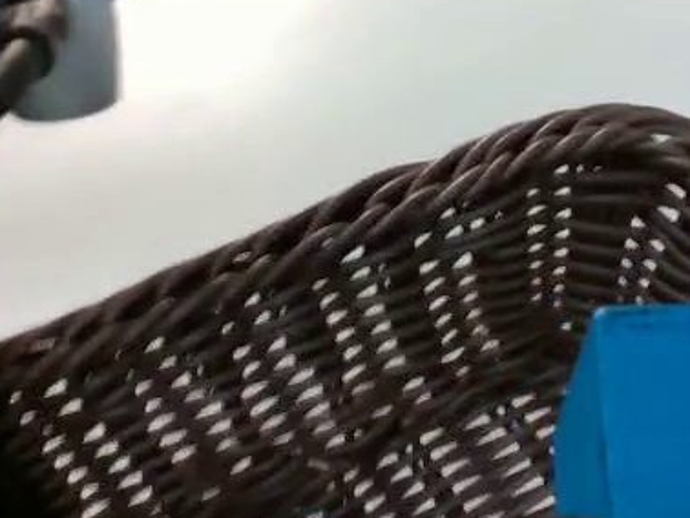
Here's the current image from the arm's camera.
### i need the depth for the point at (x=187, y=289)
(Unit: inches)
Somewhere near 10.6 in.

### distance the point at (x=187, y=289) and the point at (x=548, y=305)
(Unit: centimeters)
10.5 cm

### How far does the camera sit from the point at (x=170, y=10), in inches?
Somewhere near 25.9 in.

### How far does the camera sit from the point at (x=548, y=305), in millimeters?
Roughly 313 mm.

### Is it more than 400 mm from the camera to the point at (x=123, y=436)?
No.

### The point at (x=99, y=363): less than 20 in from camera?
Yes.

